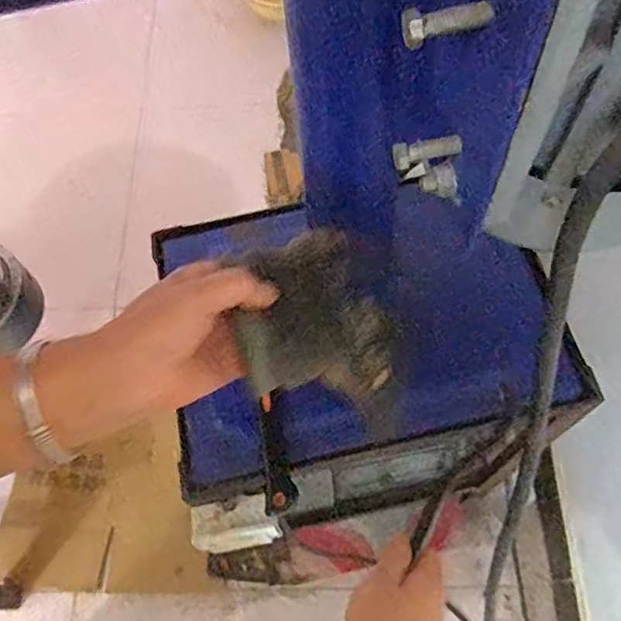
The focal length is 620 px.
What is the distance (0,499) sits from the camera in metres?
1.20

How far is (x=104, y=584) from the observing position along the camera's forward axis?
1165 mm

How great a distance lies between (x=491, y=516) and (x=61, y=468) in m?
0.83

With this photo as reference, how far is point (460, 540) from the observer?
1148mm

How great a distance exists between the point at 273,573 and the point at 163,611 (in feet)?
0.69

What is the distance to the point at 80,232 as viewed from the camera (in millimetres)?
1730

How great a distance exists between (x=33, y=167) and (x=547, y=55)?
1633 millimetres

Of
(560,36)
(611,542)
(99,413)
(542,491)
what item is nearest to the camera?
(560,36)

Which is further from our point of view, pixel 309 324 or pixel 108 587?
pixel 108 587

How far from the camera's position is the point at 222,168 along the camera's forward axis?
1.77 m

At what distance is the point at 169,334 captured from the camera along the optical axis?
0.36 m

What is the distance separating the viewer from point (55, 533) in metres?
1.20

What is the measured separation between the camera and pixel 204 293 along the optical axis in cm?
35.8

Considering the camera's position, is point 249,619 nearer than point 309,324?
No

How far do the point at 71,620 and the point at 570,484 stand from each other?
3.015ft

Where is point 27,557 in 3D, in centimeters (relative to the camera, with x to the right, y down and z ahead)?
(-53.6, 46.7, 117.6)

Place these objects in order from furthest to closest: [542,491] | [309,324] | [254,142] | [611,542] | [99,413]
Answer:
[254,142] → [542,491] → [611,542] → [309,324] → [99,413]

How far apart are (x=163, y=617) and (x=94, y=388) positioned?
953mm

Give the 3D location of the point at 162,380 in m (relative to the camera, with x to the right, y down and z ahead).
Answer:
(-0.088, 0.042, 0.370)

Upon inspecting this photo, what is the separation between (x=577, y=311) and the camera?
100.9cm

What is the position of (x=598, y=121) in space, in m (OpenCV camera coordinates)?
(0.152, -0.100, 0.328)

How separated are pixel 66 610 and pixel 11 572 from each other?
0.427 ft
